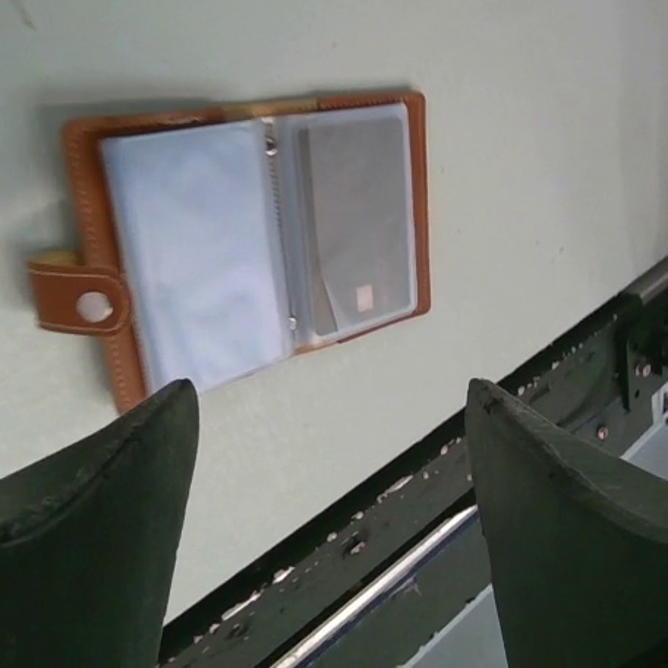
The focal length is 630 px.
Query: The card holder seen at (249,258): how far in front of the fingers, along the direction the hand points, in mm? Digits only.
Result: 88
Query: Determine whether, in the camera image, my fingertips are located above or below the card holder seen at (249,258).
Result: below
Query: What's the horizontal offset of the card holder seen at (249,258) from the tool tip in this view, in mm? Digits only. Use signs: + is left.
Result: 31
